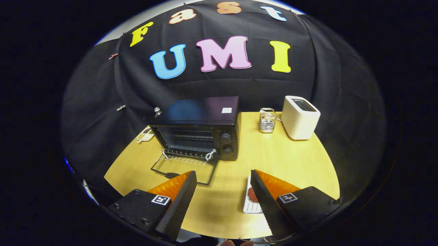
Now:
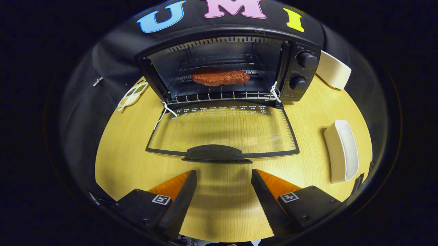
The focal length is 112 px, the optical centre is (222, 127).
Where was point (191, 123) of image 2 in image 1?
[175, 163]
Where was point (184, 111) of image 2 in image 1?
[172, 157]
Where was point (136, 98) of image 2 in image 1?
[150, 137]
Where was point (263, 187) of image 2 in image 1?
on the gripper
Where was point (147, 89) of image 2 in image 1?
hidden
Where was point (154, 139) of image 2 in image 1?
[155, 166]
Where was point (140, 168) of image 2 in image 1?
[144, 178]
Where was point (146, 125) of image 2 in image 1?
[153, 158]
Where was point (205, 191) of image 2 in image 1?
hidden
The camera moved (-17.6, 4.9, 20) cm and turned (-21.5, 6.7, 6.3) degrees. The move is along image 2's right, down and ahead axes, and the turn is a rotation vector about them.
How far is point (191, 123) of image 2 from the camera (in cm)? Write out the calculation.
Same point in image 1: (175, 163)
Lens distortion: too large to triangulate
Estimated depth ≈ 24.5 cm
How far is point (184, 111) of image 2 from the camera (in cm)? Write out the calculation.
Same point in image 1: (172, 157)
Lens distortion: too large to triangulate
Estimated depth ≈ 26.4 cm
